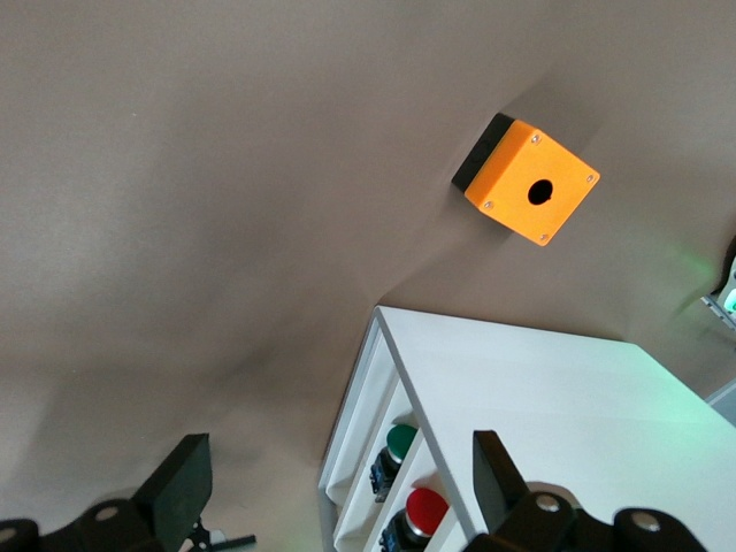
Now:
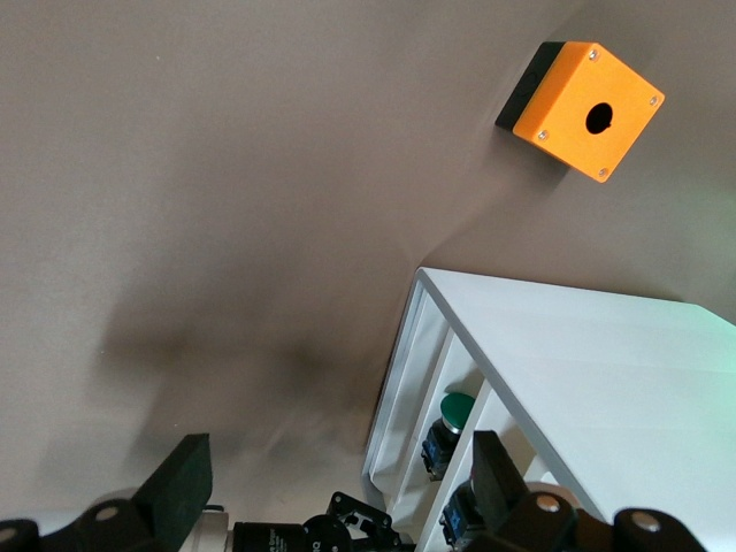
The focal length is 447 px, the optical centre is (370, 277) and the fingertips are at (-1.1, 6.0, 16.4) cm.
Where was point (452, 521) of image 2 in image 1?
[389, 544]
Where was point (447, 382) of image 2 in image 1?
[395, 415]
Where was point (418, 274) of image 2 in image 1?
[375, 311]
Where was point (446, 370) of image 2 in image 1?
[394, 404]
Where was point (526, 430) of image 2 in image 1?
[444, 480]
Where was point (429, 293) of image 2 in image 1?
[383, 333]
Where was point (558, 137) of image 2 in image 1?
[502, 207]
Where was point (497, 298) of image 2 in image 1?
[443, 341]
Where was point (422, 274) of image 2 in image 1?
[379, 313]
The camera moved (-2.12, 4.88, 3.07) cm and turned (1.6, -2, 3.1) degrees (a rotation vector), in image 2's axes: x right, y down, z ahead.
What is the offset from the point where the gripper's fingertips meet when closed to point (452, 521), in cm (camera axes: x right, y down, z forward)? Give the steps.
Match in image 1: (389, 544)
Lens distortion: small
Without the rotation = (389, 544) rotated by (-1.6, 2, -3.1) degrees = (420, 560)
Disparity in y = 560 - 521 = 39 px
Pixels from centre = 560 - 277 = 283 px
Depth = (focal length * move down - pixels from centre * move ahead) / disparity = (447 * 4.88 - 283 * 3.07) / 39 = (2181.36 - 868.81) / 39 = 1312.55 / 39 = 33.7 cm
Right of the camera ≈ 6.2 cm
Down from the camera ≈ 18.6 cm
Offset = (right, down, depth) - fingertips = (6.2, 18.6, 33.7) - (-1.1, 6.0, 16.4) = (7.3, 12.6, 17.3) cm
Between the fingers? no
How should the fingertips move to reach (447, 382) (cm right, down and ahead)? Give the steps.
Match in image 1: (395, 415)
Lens distortion: small
Without the rotation = (395, 415) rotated by (-1.6, 2, -3.1) degrees = (419, 427)
Disparity in y = 427 - 382 = 45 px
Pixels from centre = 427 - 277 = 150 px
Depth = (focal length * move down - pixels from centre * move ahead) / disparity = (447 * 4.88 - 150 * 3.07) / 45 = (2181.36 - 460.5) / 45 = 1720.86 / 45 = 38.2 cm
Right of the camera = (x - centre x) * depth / focal length = (447 - 370) * 38.2 / 447 = 6.6 cm
Down from the camera = (y - centre y) * depth / focal length = (382 - 277) * 38.2 / 447 = 9.0 cm
Offset = (right, down, depth) - fingertips = (6.6, 9.0, 38.2) - (-1.1, 6.0, 16.4) = (7.7, 3.0, 21.8) cm
Between the fingers? no
